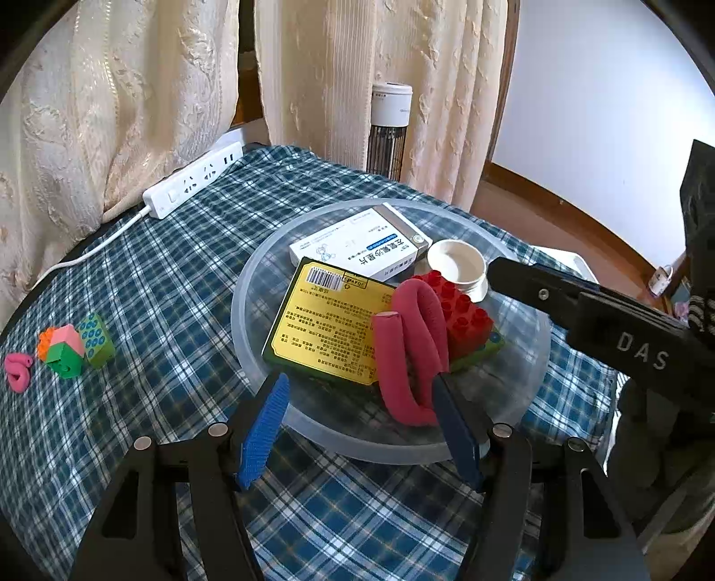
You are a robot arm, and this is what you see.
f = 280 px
How far off is the white medicine box at <358, 246> from whoever took this picture? A rough figure will do. Tell me briefly.
Close to 210 millimeters.
which of the pink foam curler at <407, 349> and the tower heater at <391, 130> does the camera see from farther away
Tell me briefly.
My answer is the tower heater.
So which is further, the spot at pixel <443, 525> or the white power strip at <192, 179>? Tell me briefly.
The white power strip at <192, 179>, I'd say.
The round translucent tray at <250, 340> — depth? A rough figure will do. Tell me briefly.
Somewhere near 152 millimeters.
I'd like the distance from the camera to the yellow-labelled flat box at <326, 322>. A rough figure will do. Tell me briefly.
146 millimeters from the camera.
Say how far the spot at pixel <561, 384> is from the white power strip at <192, 179>. A rough figure will do. Tell me briefly.
I get 487 millimeters.
How far off is the spot at pixel <350, 104> from whoever took this picture? A rough figure will do. Tell me briefly.
That's 415 millimeters.
